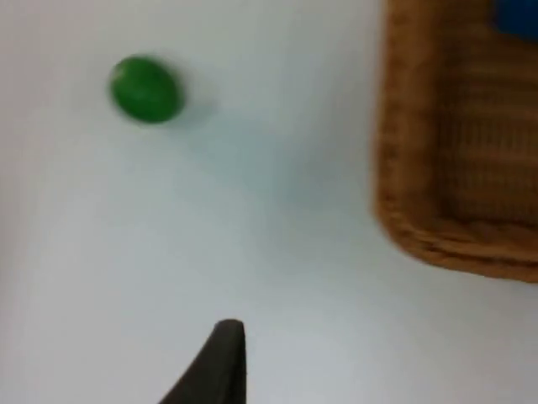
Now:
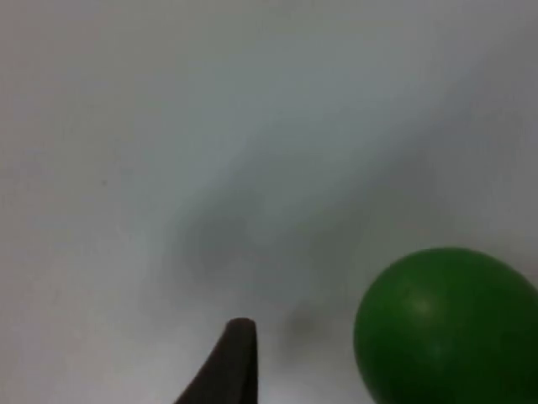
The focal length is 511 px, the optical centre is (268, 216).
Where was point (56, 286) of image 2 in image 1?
[21, 138]
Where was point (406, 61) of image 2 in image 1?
[118, 13]
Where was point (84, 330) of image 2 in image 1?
[35, 150]
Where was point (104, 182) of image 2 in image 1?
[28, 94]
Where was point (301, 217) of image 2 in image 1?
[100, 80]
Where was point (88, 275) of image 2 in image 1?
[31, 130]
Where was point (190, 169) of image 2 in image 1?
[56, 78]
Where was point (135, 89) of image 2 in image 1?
[30, 59]
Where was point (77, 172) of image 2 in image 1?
[18, 94]
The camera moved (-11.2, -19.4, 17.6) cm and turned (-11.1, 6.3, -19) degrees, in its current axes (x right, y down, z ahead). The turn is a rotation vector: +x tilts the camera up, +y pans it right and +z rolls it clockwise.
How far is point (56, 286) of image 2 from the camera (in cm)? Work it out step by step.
Same point in image 1: (21, 138)
Lens distortion: small
With the camera's turn undone = (21, 138) rotated by (11.1, -6.3, 19) degrees = (-9, -73)
Parallax in y = -73 - 286 = -359 px
Pixels from centre = -73 - 216 = -289 px
Depth = (focal length × move down - pixels from centre × move ahead) / parallax = (511 × (-19.4) - (-289) × 17.6) / (-359) = (-9913.4 - (-5086.4)) / (-359) = -4827 / (-359) = 13.4 cm
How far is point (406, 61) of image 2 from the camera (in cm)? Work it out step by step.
Same point in image 1: (118, 13)
Lens distortion: small
With the camera's turn undone = (118, 13) rotated by (11.1, -6.3, 19) degrees = (139, -177)
Parallax in x = 139 - 406 = -267 px
Pixels from centre = 139 - 268 = -129 px
Depth = (focal length × move right - pixels from centre × move ahead) / parallax = (511 × (-11.2) - (-129) × 17.6) / (-267) = (-5723.2 - (-2270.4)) / (-267) = -3452.8 / (-267) = 12.9 cm
